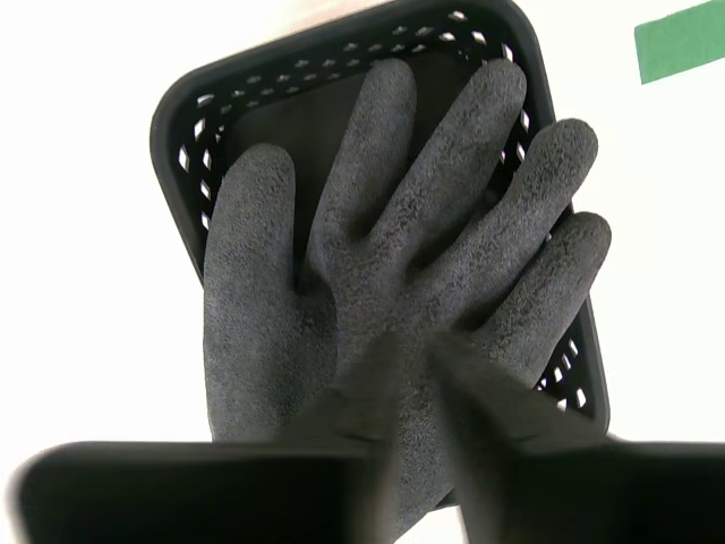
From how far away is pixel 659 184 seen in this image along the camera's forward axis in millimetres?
202

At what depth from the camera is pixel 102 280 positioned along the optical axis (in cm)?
21.2

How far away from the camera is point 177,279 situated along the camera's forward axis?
21.1cm

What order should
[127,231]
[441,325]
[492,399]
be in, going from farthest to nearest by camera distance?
[127,231] → [441,325] → [492,399]

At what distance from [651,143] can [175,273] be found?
226 millimetres

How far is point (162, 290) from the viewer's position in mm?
213

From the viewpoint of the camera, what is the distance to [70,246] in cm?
20.8

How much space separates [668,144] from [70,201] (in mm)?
272

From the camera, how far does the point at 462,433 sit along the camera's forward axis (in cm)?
7.6

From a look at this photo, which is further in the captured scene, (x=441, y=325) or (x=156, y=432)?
(x=156, y=432)

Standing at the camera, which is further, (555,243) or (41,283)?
(41,283)

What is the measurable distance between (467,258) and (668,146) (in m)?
0.129

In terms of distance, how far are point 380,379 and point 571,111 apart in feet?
0.557

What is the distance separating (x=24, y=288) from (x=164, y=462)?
23.7cm

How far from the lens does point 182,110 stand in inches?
5.90

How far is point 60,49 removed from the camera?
18.5cm

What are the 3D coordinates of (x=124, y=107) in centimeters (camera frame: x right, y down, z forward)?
(-10.5, -7.2, 19.0)

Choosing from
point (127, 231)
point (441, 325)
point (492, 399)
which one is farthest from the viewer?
point (127, 231)

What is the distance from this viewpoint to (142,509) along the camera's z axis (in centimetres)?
3.5

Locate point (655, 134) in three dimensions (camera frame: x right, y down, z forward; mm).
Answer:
(128, -61, 195)

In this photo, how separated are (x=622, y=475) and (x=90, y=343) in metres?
0.247

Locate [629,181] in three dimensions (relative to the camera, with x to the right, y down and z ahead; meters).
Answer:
(0.120, -0.042, 0.201)

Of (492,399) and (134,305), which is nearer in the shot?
(492,399)
